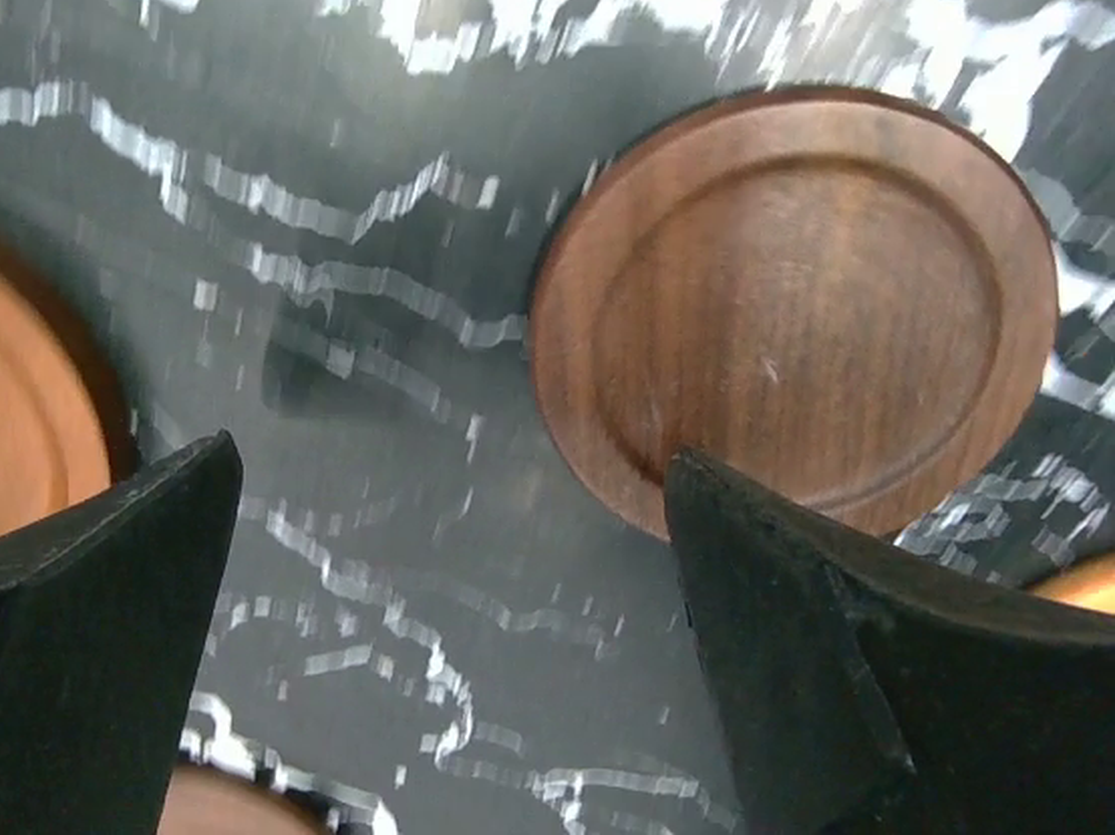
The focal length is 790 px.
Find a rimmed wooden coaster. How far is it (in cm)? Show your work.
Position in the image: (804, 290)
Endpoints: (532, 313), (1055, 308)
Size in the image = √((1055 − 532)² + (313 − 308)²) = 523 px
Real size ≈ 8.8 cm
Depth = focal length × real size ÷ size in the image = 790 × 8.8 ÷ 523 = 13.3 cm
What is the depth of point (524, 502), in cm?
16.6
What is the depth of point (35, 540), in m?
0.093
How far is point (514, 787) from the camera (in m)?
0.202
